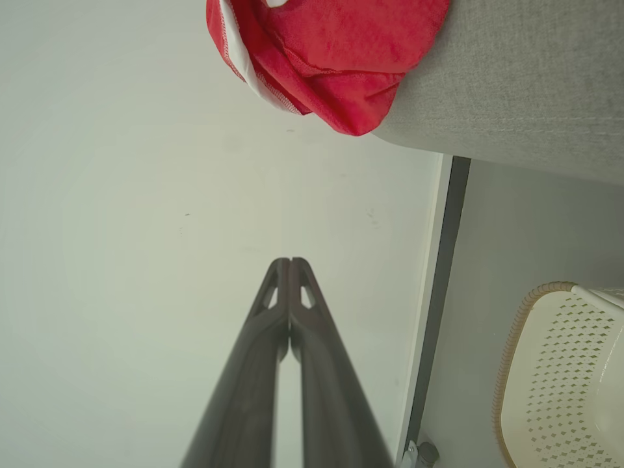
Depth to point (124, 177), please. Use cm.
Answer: About 58.3 cm
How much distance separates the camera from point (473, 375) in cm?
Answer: About 69.5 cm
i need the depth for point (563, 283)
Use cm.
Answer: About 33.7 cm
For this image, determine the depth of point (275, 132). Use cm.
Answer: About 59.9 cm
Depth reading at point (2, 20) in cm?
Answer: About 46.9 cm
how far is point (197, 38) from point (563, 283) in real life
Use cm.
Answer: About 62.0 cm
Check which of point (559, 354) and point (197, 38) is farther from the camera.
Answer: Point (197, 38)
